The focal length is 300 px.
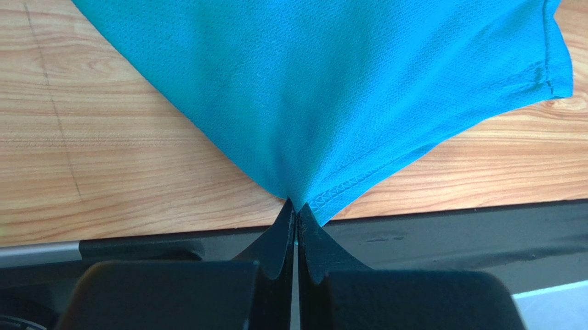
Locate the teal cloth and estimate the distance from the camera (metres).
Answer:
(331, 90), 0.118 metres

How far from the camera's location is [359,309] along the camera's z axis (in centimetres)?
3.0

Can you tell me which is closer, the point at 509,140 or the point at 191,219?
the point at 191,219

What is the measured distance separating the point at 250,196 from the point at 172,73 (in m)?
0.066

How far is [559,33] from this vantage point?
0.426 feet

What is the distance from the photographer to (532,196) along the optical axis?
0.674 feet

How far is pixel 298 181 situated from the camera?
135 mm

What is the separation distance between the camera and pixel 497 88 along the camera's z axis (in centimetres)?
14.0

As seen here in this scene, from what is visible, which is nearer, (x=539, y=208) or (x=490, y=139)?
(x=490, y=139)

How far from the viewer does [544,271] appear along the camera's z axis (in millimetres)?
276

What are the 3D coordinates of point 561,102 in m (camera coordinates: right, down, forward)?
(0.142, -0.035, 0.159)

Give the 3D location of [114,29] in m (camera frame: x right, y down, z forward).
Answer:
(-0.057, -0.043, 0.091)

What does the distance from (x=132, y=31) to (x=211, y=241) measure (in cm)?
10.2

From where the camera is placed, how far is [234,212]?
0.148 meters

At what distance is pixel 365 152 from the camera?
0.143 meters

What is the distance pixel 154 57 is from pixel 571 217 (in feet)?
1.006

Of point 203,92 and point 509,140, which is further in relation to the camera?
point 509,140

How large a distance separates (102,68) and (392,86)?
108 millimetres
